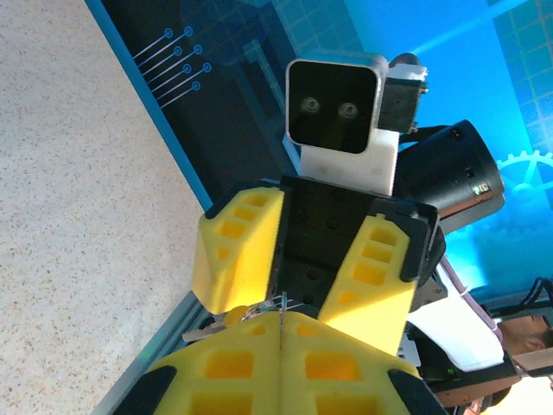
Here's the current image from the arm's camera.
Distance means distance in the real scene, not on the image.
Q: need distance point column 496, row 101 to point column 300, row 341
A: 25.5 in
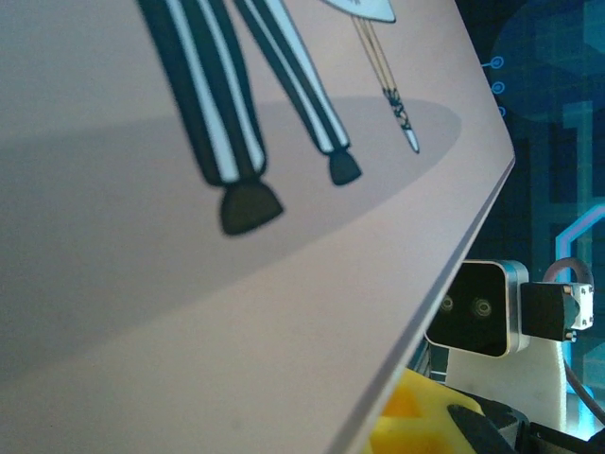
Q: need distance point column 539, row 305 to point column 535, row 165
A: 19.0 in
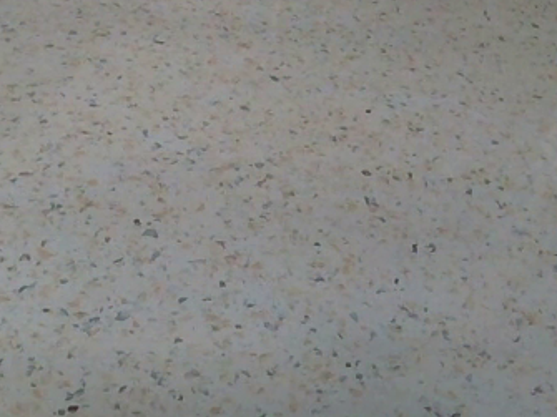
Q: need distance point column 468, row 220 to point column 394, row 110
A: 2.6 in
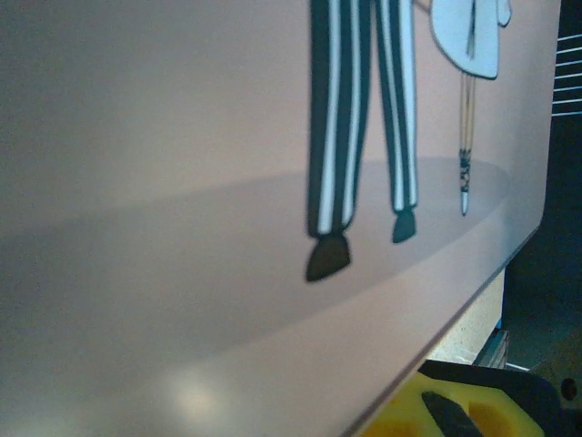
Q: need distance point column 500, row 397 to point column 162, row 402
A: 3.5 in
